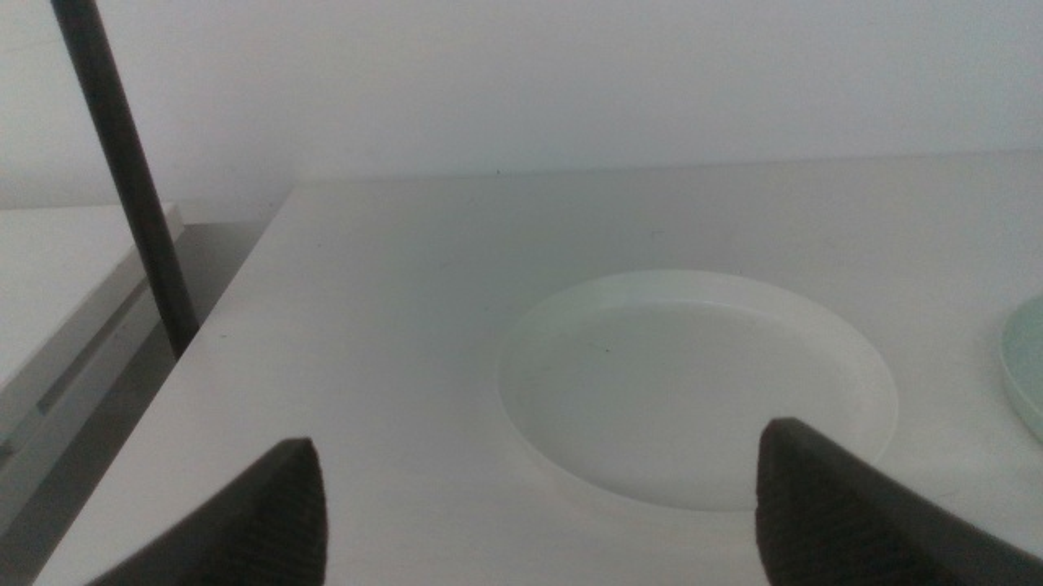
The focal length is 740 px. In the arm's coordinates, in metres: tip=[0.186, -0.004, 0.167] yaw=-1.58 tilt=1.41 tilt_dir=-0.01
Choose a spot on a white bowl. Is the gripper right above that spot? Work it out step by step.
White bowl: pixel (701, 383)
Where the gripper would land: below the picture
Offset right in the picture ≈ 0.090 m
Offset up in the picture ≈ 0.218 m
Picture right, in the arm's axes = (cos(yaw), sin(yaw)) = (cos(-1.58), sin(-1.58)) = (-0.009, -1.000)
Picture up, in the arm's axes = (-sin(yaw), cos(yaw)) = (1.000, -0.009)
Move = offset right · picture right + offset up · picture up = 0.090 · (-0.009, -1.000) + 0.218 · (1.000, -0.009) = (0.217, -0.092) m
New position = tip + move = (0.186, -0.004) + (0.217, -0.092) = (0.403, -0.096) m
Distance to move = √(0.217² + (-0.092)²) = 0.236 m
Lined up (within 0.02 m)? 0.236 ≥ 0.02, so no
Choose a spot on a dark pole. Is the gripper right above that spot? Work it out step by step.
Dark pole: pixel (121, 179)
Where the gripper would land: below the picture
Offset right in the picture ≈ -0.212 m
Offset up in the picture ≈ 0.282 m
Picture right, in the arm's axes = (cos(yaw), sin(yaw)) = (cos(-1.58), sin(-1.58)) = (-0.009, -1.000)
Picture up, in the arm's axes = (-sin(yaw), cos(yaw)) = (1.000, -0.009)
Move = offset right · picture right + offset up · picture up = -0.212 · (-0.009, -1.000) + 0.282 · (1.000, -0.009) = (0.284, 0.209) m
New position = tip + move = (0.186, -0.004) + (0.284, 0.209) = (0.470, 0.205) m
Distance to move = √(0.284² + 0.209²) = 0.353 m
Lined up (within 0.02 m)? 0.353 ≥ 0.02, so no
